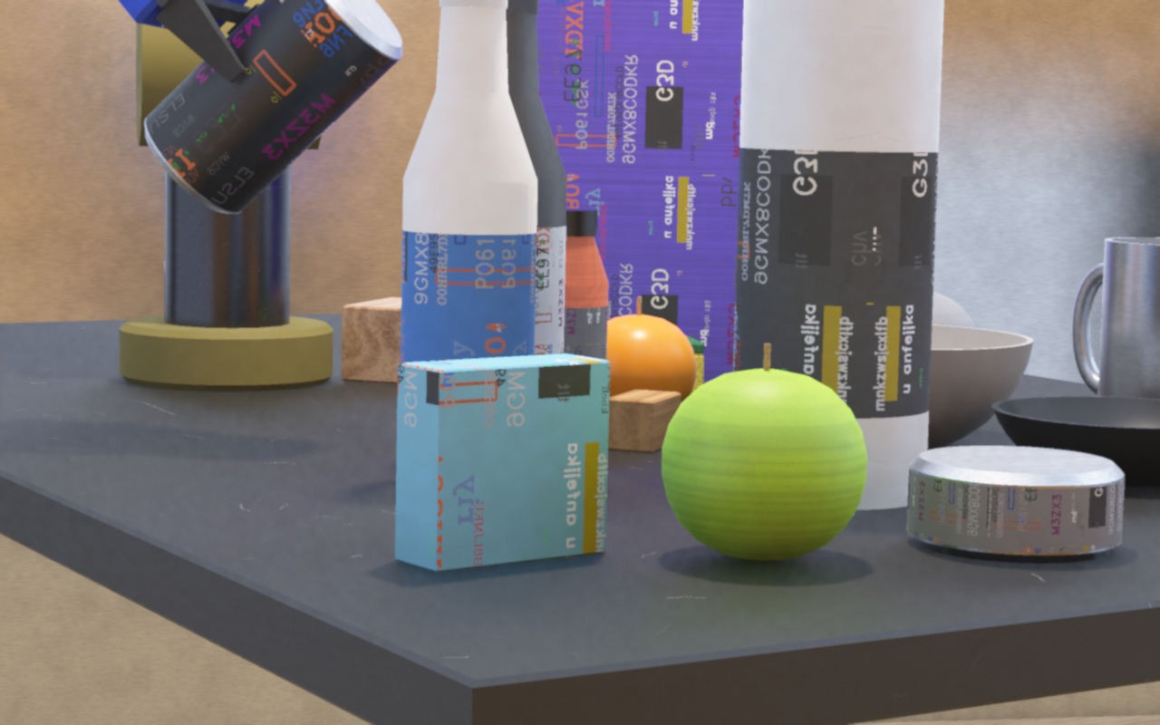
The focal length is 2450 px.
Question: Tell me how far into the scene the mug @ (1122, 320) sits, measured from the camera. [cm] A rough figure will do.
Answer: Roughly 126 cm from the viewpoint.

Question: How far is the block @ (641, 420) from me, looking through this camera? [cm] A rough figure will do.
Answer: It's roughly 122 cm from the lens.

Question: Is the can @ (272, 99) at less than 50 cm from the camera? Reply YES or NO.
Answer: NO

